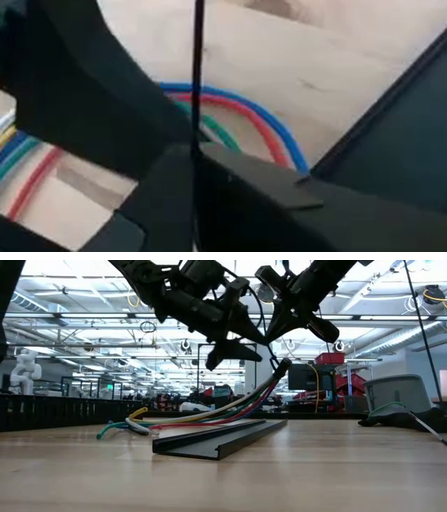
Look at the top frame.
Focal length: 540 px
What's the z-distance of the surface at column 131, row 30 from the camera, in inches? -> 12.5
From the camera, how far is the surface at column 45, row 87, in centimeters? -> 14.2
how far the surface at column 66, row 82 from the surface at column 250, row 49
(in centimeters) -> 16.2
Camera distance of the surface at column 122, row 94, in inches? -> 5.2
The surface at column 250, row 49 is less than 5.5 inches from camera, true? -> No
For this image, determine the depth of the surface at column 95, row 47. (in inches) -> 5.2
